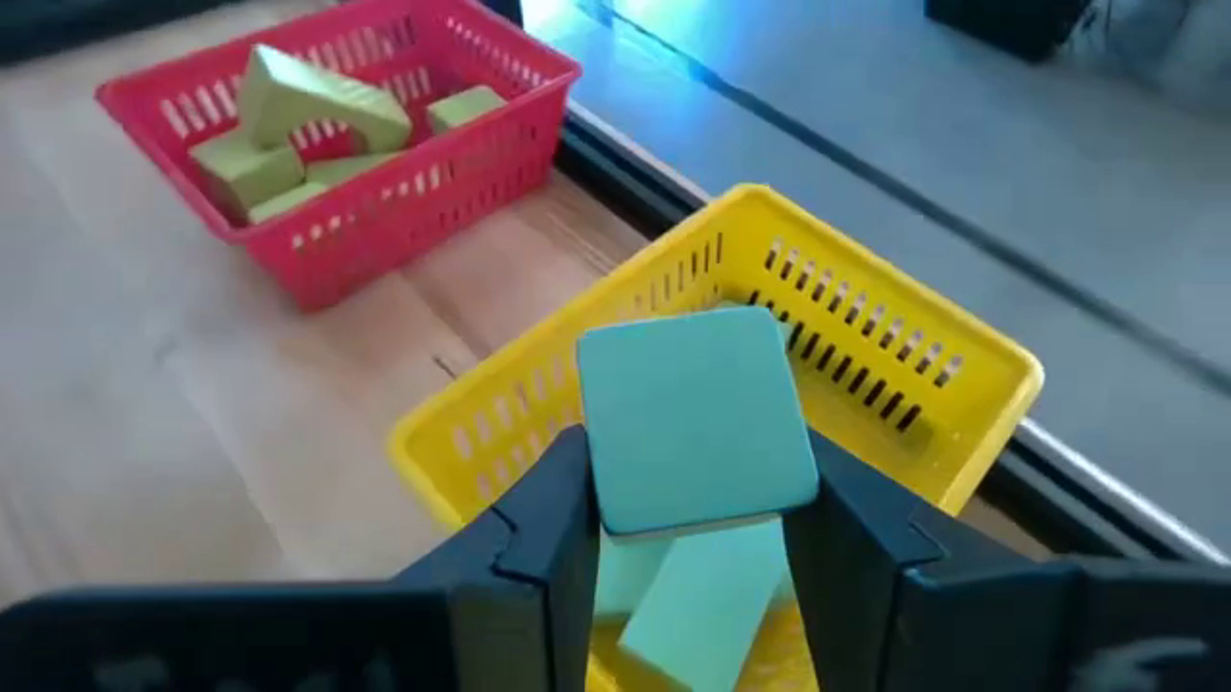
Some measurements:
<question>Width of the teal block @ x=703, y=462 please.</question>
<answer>2.9 cm or so.</answer>
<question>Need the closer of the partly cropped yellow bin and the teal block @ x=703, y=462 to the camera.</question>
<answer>The teal block.</answer>
